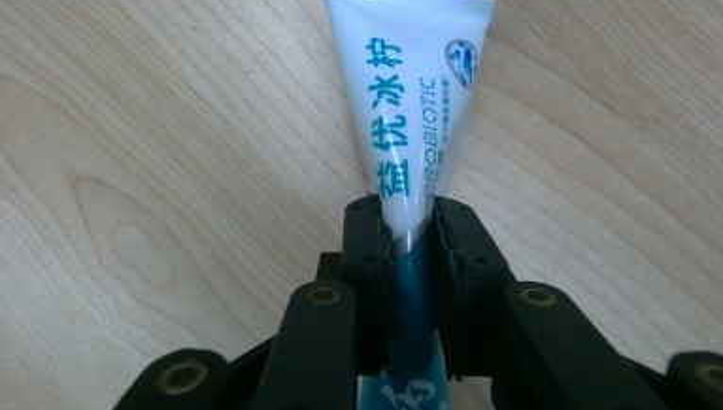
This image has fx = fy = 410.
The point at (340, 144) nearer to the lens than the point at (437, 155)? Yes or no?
no
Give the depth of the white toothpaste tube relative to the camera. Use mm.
87
